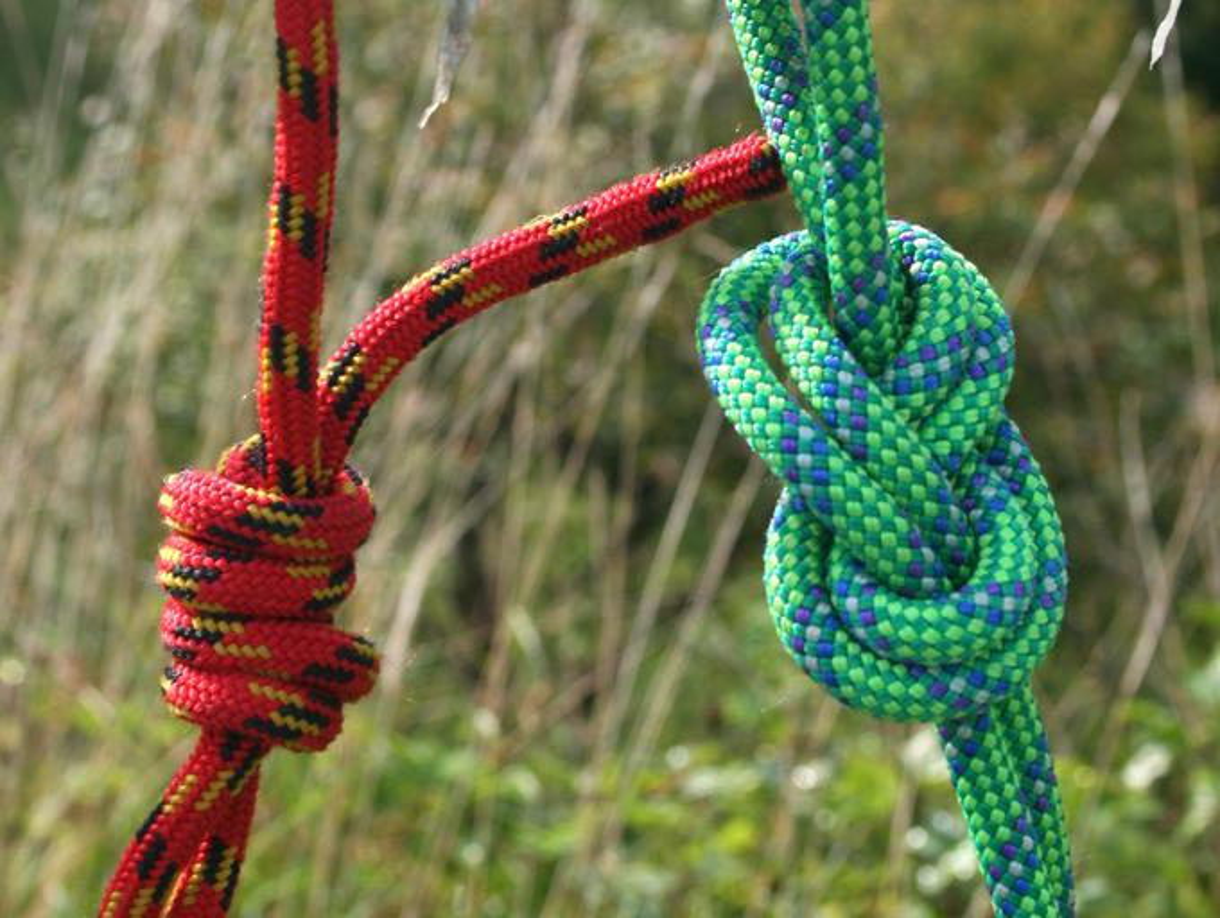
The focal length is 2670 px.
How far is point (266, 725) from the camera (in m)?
0.447
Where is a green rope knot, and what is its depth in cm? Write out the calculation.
Pixel: (890, 483)
Edge pixels: (804, 235), (969, 712)
Apparent size = √((969 − 804)² + (712 − 235)²) = 505 px
Physical size ≈ 7.7 cm
Distance from the camera = focal length × physical size ÷ apparent size = 2670 × 7.7 ÷ 505 = 40.7 cm
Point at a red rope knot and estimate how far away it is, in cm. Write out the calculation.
Pixel: (261, 603)
Edge pixels: (243, 445), (278, 743)
Apparent size = √((278 − 243)² + (743 − 445)²) = 300 px
Physical size ≈ 5.0 cm
Distance from the camera = focal length × physical size ÷ apparent size = 2670 × 5.0 ÷ 300 = 44.5 cm
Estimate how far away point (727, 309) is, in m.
0.426
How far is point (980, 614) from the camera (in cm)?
39.9
